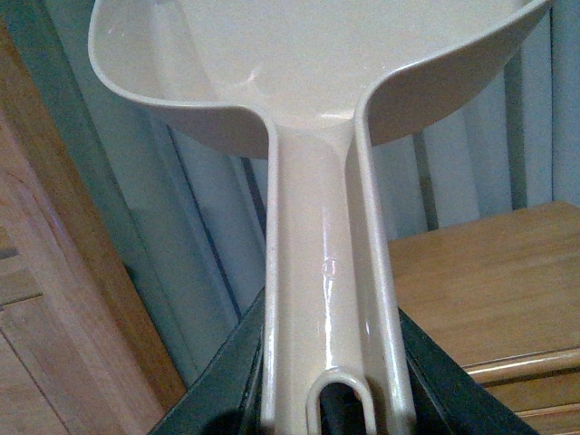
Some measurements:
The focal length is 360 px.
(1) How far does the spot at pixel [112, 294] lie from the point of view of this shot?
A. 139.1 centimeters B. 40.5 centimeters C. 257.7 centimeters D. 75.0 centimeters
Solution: B.
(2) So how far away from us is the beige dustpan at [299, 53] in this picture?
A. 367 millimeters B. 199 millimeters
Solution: B.
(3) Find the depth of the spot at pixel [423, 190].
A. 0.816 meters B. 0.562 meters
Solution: A.
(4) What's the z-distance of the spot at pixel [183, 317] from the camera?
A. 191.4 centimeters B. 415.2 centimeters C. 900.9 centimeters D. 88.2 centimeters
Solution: D.
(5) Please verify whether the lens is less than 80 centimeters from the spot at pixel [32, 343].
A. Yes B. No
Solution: A.
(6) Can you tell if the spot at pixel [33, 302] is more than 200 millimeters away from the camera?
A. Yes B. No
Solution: A.
